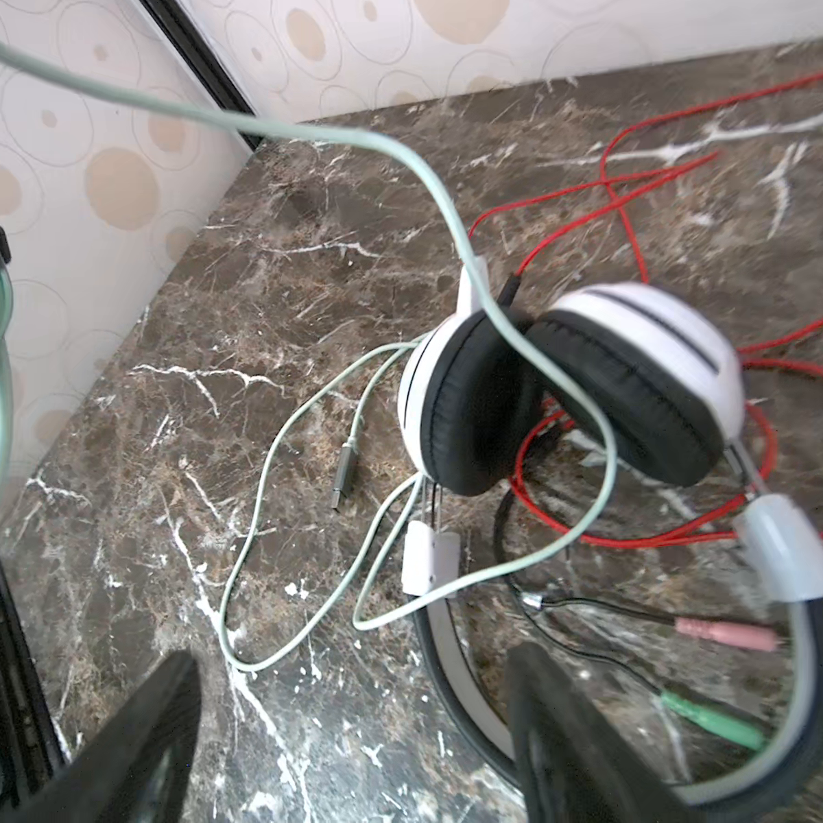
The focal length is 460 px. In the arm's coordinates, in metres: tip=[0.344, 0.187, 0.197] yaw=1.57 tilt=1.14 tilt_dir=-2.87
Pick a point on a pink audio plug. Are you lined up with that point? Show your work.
Pink audio plug: at (742, 636)
Where the gripper would land if it went straight down: (541, 709)
Offset right in the image ~ 0.091 m
Offset up in the image ~ 0.021 m
Image right, in the arm's axes = (cos(yaw), sin(yaw)) = (cos(1.57), sin(1.57)) = (0.001, 1.000)
Image up, in the arm's axes = (-sin(yaw), cos(yaw)) = (-1.000, 0.001)
Move = offset right * image right + offset up * image up = 0.091 * (0.001, 1.000) + 0.021 * (-1.000, 0.001) = (-0.021, 0.091) m
New position = tip + move = (0.344, 0.187) + (-0.021, 0.091) = (0.323, 0.278) m
Length of the move = sqrt((-0.021)**2 + 0.091**2) = 0.093 m
Lined up (within 0.02 m)? 0.093 >= 0.02, so no
